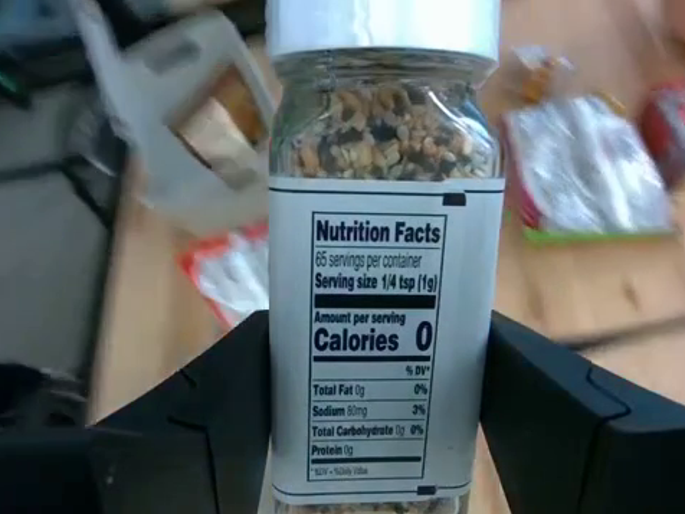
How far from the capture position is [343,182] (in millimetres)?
78

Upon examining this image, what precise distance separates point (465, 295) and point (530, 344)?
0.65 inches

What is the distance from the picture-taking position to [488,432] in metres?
0.099

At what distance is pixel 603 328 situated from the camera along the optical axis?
0.342 metres

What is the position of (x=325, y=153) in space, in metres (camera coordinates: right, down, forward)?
(-0.003, -0.017, 0.078)

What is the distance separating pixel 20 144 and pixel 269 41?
2232mm

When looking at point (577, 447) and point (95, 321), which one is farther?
point (95, 321)

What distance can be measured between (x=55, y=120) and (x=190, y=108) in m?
1.903

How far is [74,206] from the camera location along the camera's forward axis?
164.2 cm

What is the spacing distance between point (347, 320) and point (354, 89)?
0.039 m

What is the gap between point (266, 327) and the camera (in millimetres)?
95

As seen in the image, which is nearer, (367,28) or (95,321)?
(367,28)

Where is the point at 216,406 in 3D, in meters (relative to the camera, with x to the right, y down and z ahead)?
(-0.017, 0.021, 0.065)

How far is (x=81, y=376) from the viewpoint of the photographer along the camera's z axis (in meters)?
0.413

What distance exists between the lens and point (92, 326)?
1.428 ft

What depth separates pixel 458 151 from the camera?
79mm

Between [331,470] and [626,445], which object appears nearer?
[626,445]
